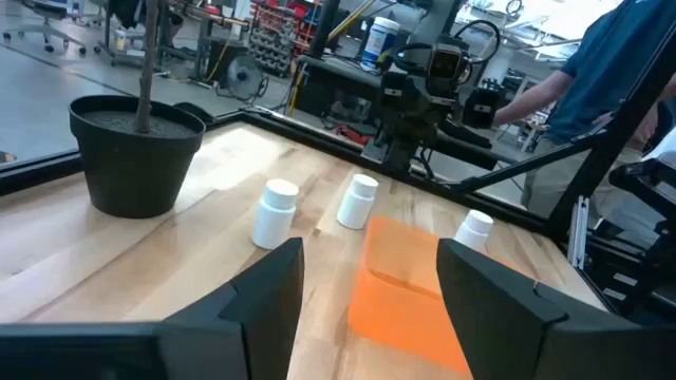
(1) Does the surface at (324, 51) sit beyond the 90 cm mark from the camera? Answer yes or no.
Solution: Yes.
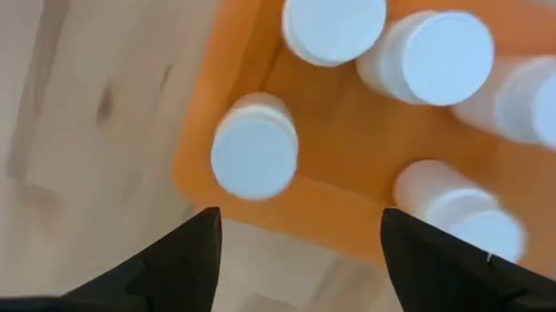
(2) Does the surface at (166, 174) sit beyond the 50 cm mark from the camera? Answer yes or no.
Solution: No.
